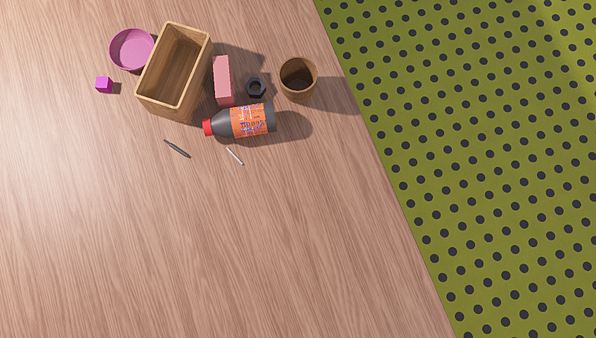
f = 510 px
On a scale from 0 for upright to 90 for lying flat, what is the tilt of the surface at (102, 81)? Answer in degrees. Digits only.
90
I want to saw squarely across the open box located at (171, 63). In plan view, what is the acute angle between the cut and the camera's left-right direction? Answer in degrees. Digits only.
22
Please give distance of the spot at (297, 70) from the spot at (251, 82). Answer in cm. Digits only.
8.3
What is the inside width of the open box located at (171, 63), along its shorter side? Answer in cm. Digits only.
7.2
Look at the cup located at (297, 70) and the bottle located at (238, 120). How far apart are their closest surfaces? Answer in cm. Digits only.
2.4
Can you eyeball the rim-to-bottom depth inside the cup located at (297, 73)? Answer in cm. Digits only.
6.6
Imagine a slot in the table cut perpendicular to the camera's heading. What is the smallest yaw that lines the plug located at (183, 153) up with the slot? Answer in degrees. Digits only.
34
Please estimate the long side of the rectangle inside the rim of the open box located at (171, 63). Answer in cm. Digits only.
13.4
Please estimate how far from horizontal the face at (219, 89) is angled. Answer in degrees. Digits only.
0
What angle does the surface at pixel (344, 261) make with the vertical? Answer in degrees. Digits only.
90
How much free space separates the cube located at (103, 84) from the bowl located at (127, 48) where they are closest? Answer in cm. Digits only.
2.3
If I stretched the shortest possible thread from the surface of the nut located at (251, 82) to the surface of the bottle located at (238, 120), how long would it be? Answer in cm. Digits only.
2.1
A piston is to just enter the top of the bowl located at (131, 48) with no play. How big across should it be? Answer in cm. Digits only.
7.8
